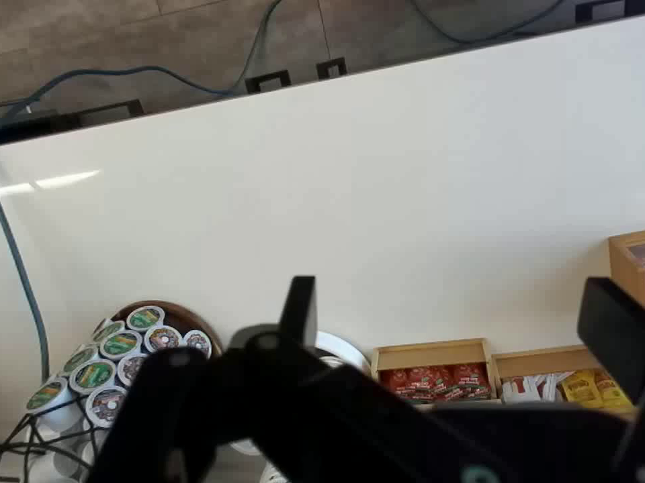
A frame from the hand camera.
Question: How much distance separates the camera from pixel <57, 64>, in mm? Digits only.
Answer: 1432

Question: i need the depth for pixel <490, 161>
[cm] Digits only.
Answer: 57.7

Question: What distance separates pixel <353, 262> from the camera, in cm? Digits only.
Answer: 66.6

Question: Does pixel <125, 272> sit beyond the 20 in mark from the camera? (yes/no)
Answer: yes

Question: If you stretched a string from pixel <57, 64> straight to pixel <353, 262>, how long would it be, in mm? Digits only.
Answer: 1213

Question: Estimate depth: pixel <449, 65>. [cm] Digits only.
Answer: 54.6

